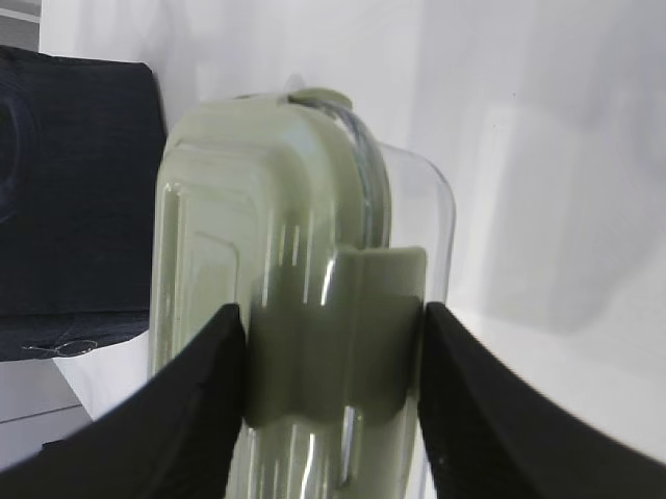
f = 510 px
- Find the real distance, not the image one, between the spot at (163, 389) and the spot at (95, 298).
A: 1148 mm
B: 611 mm
C: 173 mm
D: 326 mm
- D
- What's the range from the camera to the spot at (344, 454)?
A: 382 mm
B: 106 mm
C: 56 mm
D: 201 mm
- B
- checking depth order, the spot at (367, 274) or the spot at (74, 233) nearer the camera?
A: the spot at (74, 233)
B: the spot at (367, 274)
- B
